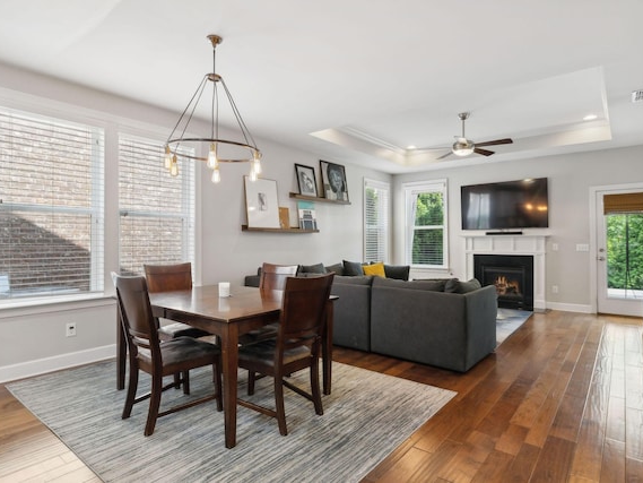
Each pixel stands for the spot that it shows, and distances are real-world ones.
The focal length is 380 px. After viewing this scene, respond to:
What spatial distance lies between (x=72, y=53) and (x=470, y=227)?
6249 mm

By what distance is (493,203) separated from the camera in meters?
6.70

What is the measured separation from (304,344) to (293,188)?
11.6ft

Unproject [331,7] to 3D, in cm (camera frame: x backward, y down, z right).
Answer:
(-235, -143, 6)

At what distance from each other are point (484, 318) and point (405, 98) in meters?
2.30

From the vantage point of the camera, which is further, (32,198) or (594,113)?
(594,113)

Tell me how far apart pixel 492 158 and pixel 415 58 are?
4.09 metres

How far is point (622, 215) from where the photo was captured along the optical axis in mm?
5629

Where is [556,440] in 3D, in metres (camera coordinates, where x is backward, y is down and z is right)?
(-2.24, 1.18, 1.39)

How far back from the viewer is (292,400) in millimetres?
2791

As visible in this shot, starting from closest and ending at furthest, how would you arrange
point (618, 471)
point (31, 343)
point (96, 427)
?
point (618, 471) < point (96, 427) < point (31, 343)

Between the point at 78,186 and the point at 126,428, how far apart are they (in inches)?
91.0

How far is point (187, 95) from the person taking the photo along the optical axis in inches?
149

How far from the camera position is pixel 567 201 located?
19.9 ft

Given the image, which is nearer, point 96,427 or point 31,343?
point 96,427

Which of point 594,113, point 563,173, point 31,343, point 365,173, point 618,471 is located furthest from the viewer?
point 365,173

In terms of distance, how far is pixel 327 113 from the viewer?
429cm

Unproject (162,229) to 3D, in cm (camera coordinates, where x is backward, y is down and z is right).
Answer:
(-426, -14, -175)

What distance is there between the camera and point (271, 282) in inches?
137

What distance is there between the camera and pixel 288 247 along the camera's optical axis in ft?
18.8

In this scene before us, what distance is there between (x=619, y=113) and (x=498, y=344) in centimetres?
289

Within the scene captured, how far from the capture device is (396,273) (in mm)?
6076

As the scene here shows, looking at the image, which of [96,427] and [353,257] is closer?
[96,427]
